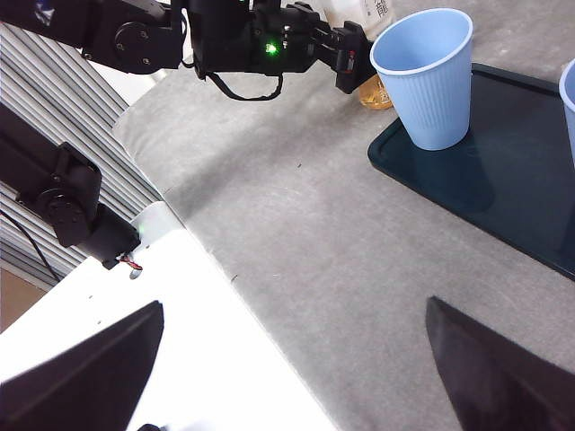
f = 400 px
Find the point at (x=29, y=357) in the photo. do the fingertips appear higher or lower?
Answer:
In the photo, the fingertips appear higher than the point at (x=29, y=357).
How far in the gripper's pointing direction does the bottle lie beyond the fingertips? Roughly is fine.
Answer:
That'd be 346 mm.
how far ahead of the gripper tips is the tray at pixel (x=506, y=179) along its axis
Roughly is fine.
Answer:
Something like 237 mm.
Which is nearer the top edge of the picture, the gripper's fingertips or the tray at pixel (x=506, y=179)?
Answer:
The tray at pixel (x=506, y=179) is closer to the top edge than the gripper's fingertips.
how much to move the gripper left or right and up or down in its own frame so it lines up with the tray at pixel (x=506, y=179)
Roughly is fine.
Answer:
Shift 184 mm right and 28 mm down.
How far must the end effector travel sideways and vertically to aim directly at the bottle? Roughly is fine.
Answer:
Shift it 79 mm right and 110 mm up.
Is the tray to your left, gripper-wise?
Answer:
No.
